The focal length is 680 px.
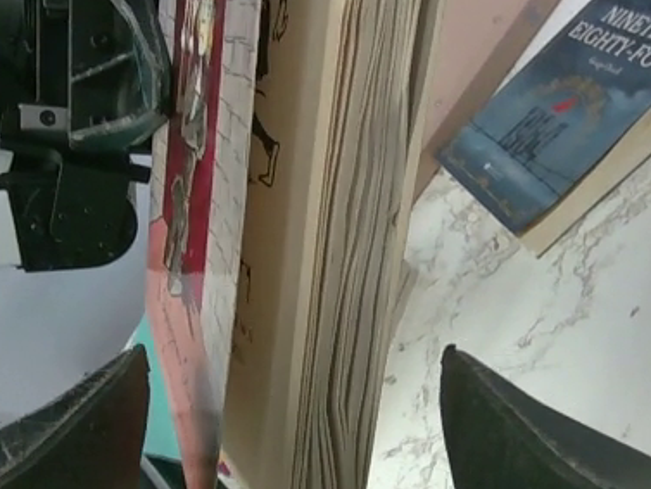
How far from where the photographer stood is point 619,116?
43.0 cm

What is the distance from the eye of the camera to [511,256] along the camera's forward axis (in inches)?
18.18

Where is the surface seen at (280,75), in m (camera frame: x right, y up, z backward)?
(-0.009, 0.032, -0.129)

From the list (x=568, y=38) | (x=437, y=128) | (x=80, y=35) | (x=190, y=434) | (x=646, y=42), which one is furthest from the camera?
(x=437, y=128)

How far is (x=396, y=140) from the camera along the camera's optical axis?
0.382 feet

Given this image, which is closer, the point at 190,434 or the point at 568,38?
the point at 190,434

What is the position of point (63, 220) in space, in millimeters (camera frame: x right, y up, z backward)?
(-135, 12, -344)

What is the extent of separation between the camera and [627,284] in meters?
0.39

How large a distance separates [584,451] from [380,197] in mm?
52

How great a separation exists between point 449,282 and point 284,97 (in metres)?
0.38

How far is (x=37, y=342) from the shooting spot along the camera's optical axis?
80.0 centimetres

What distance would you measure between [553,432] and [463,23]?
1.934ft

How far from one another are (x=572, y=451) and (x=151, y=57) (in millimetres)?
158

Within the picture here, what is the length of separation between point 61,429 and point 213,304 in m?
0.05

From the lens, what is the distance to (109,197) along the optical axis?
34.8cm

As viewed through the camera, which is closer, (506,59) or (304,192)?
(304,192)

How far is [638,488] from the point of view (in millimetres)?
76

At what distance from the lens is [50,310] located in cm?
80.3

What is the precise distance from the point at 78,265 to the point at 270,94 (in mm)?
266

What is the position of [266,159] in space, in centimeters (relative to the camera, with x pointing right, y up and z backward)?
(-1.2, 1.7, -13.5)

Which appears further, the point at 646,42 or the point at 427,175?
the point at 427,175

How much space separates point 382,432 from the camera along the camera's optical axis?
457 mm

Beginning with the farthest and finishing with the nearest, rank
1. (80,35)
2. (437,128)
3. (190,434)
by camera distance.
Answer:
(437,128) → (80,35) → (190,434)
